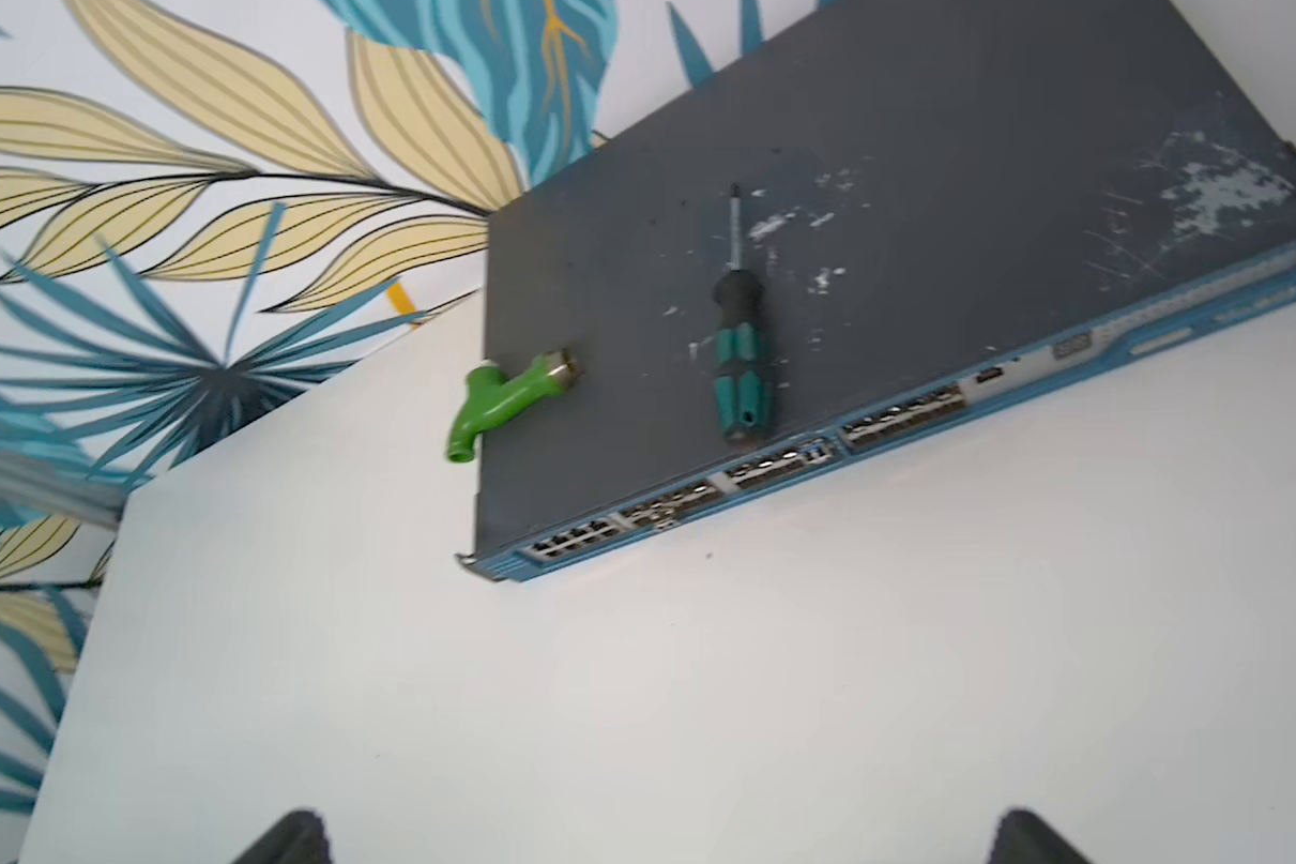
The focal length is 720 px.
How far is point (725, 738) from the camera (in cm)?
36.8
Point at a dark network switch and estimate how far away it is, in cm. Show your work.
Pixel: (924, 249)
Edge pixels: (483, 339), (1223, 69)
Size in the image = sqrt((1223 - 483)^2 + (339 - 69)^2) = 788 px
Actual size ≈ 44.0 cm
Distance from the camera = focal length * actual size / size in the image = 720 * 44.0 / 788 = 40.2 cm
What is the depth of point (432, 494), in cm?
56.4
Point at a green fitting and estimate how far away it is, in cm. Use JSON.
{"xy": [506, 394], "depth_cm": 46.4}
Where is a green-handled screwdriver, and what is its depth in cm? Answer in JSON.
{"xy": [738, 362], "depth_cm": 36.4}
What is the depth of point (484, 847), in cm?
41.5
